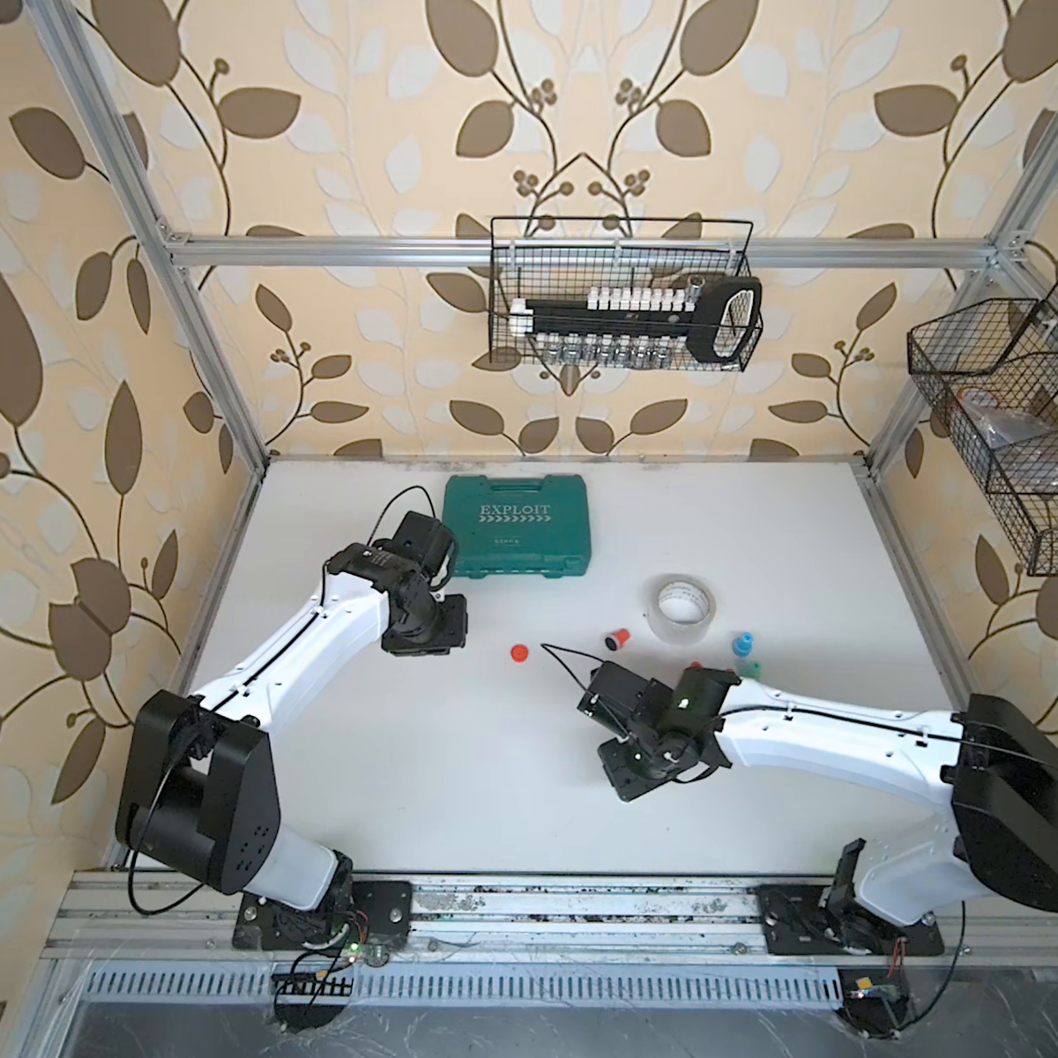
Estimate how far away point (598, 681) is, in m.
0.650
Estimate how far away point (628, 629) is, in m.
0.996
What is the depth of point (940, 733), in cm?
46.3
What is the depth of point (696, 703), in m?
0.591
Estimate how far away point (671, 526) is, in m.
1.178
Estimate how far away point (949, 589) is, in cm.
108.2
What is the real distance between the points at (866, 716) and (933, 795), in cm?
6.8
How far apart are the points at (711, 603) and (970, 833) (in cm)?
55.6
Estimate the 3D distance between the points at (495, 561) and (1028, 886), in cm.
73.1
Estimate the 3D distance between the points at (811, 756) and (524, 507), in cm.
65.2
